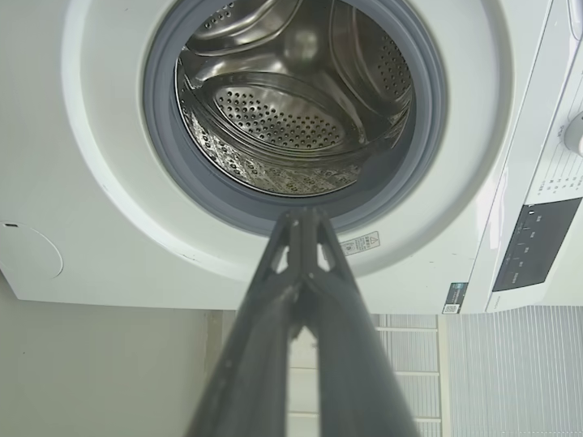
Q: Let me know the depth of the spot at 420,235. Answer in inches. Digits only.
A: 20.9
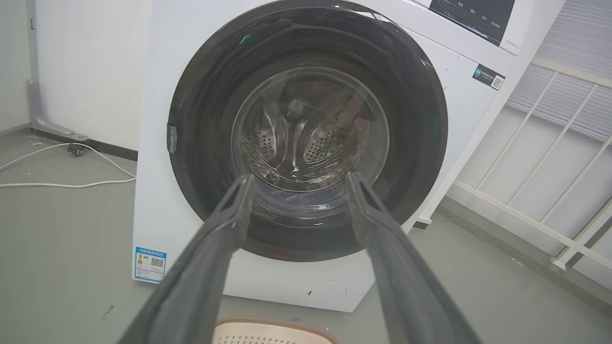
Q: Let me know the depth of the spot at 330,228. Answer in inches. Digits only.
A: 19.9
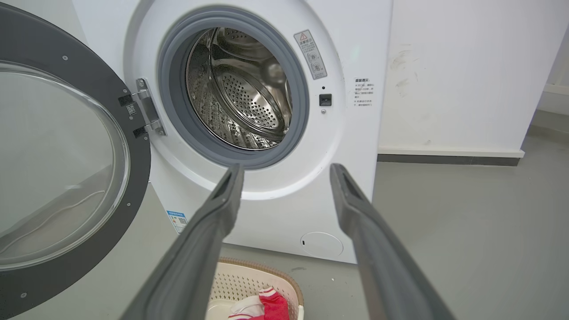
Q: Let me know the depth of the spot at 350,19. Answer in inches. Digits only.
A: 12.6
